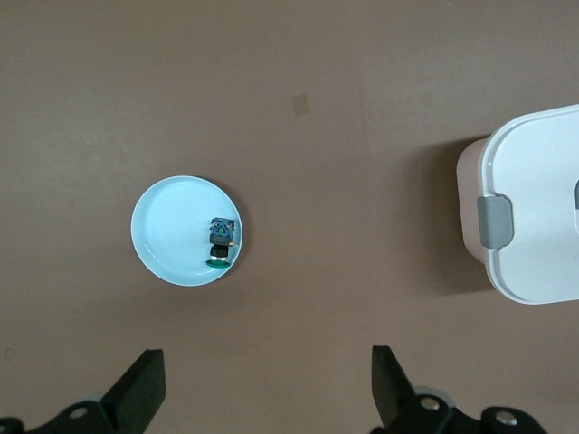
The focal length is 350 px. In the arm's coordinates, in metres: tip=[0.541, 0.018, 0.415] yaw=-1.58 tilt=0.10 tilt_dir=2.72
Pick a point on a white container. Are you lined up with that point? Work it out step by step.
White container: at (517, 175)
Where the gripper would land: (296, 212)
Gap right in the picture ≈ 0.268 m
Gap up in the picture ≈ 0.065 m
Picture right, in the arm's axes = (cos(yaw), sin(yaw)) = (cos(-1.58), sin(-1.58)) = (-0.009, -1.000)
Picture up, in the arm's axes = (-sin(yaw), cos(yaw)) = (1.000, -0.009)
Move = gap right × picture right + gap up × picture up = 0.268 × (-0.009, -1.000) + 0.065 × (1.000, -0.009) = (0.063, -0.269) m
New position = tip + move = (0.541, 0.018) + (0.063, -0.269) = (0.604, -0.251) m
Length of the move = √(0.063² + (-0.269)²) = 0.276 m
Lined up (within 0.02 m)? 0.276 ≥ 0.02, so no
